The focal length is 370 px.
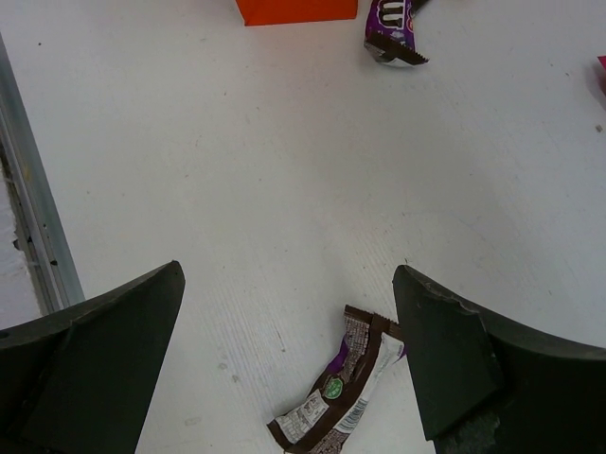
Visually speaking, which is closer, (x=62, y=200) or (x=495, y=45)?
(x=495, y=45)

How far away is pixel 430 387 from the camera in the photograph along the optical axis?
0.361 ft

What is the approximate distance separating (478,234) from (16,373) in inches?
12.47

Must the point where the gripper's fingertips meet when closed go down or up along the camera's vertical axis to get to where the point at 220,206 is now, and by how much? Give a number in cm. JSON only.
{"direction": "up", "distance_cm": 4.1}

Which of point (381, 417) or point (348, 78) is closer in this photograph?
point (381, 417)

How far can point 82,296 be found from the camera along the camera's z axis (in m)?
0.345

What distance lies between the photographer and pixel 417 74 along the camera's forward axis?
0.341 m

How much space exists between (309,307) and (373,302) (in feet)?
0.179

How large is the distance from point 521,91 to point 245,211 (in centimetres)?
26.9

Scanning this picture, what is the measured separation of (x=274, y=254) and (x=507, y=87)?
0.844ft

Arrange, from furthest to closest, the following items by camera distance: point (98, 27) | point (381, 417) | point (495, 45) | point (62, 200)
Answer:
point (98, 27) > point (62, 200) > point (495, 45) > point (381, 417)

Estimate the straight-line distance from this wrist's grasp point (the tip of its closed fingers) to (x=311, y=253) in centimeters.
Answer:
17.6

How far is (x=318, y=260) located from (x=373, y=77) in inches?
7.07

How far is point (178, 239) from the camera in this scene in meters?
0.343

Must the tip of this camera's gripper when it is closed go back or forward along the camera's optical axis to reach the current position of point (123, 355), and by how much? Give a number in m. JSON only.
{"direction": "back", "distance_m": 0.047}

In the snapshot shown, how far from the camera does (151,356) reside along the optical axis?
120 millimetres

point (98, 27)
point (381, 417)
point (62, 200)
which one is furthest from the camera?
point (98, 27)

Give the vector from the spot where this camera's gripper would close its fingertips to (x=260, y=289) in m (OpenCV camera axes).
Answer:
(-0.031, 0.034, 0.176)

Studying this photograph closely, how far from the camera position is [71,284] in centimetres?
34.9

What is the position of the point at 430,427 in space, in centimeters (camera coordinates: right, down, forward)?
(3.8, 5.8, 10.9)

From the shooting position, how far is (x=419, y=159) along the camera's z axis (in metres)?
0.328

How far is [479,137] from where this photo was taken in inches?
12.76

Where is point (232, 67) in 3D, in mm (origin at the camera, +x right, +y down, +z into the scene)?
(-70, -164, 366)

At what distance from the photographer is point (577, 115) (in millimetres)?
317

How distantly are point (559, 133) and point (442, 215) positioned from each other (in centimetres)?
12.3

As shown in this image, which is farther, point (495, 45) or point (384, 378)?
point (495, 45)

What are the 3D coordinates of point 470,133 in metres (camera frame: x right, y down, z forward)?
(0.147, -0.087, 0.326)
